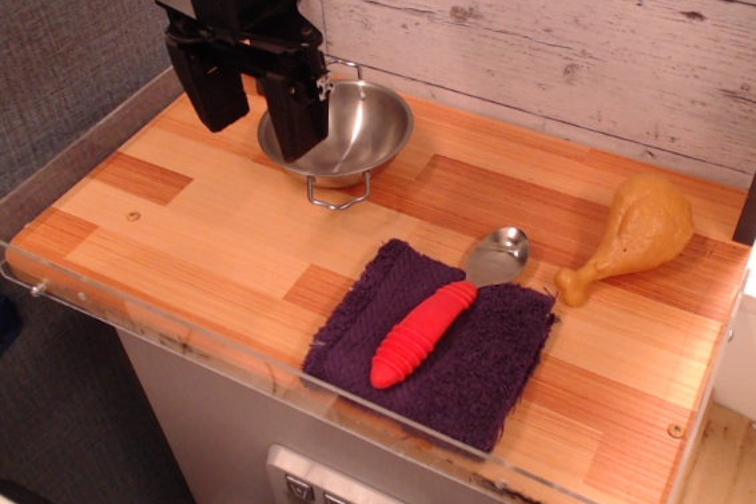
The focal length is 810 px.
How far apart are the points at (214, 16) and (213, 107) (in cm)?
6.4
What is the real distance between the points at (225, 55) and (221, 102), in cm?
3.8
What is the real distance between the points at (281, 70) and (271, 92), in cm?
1.2
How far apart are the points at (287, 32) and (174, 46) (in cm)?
7.1
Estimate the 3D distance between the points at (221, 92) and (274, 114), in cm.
5.8
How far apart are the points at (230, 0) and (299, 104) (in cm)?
5.3
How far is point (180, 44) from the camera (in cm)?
38.7
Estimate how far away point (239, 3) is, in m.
0.350
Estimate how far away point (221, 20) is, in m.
0.356
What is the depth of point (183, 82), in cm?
40.1
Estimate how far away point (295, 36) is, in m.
0.346
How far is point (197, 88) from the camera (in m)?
0.399
